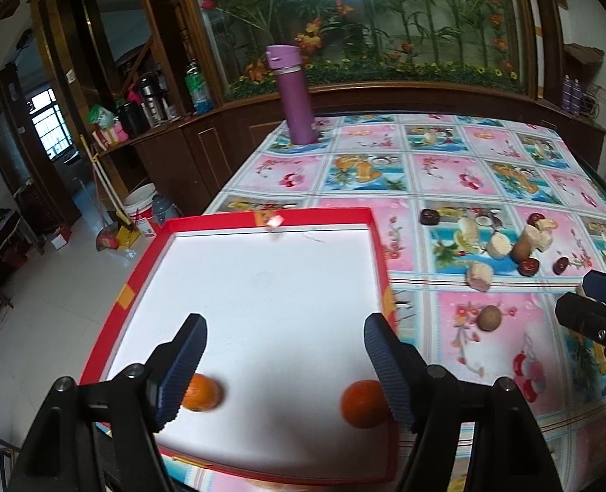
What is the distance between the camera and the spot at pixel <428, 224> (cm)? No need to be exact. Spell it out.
Twenty-nine centimetres

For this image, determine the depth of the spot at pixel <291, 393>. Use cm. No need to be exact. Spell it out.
Seventeen centimetres

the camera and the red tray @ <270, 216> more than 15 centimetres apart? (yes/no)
Yes

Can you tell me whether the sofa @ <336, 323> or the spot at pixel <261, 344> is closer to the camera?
Not visible

